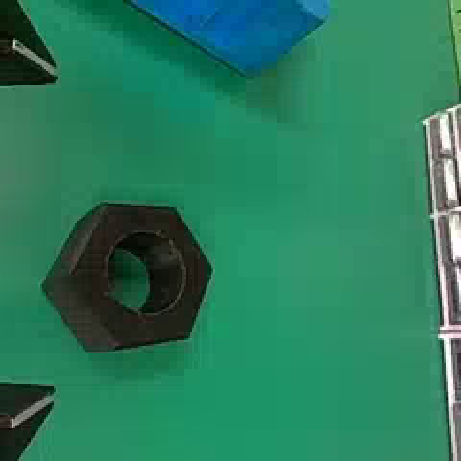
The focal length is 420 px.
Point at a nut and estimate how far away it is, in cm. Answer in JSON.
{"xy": [146, 231], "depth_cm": 25.6}
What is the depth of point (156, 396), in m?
0.285
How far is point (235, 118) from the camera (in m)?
0.392
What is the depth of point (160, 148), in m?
0.331
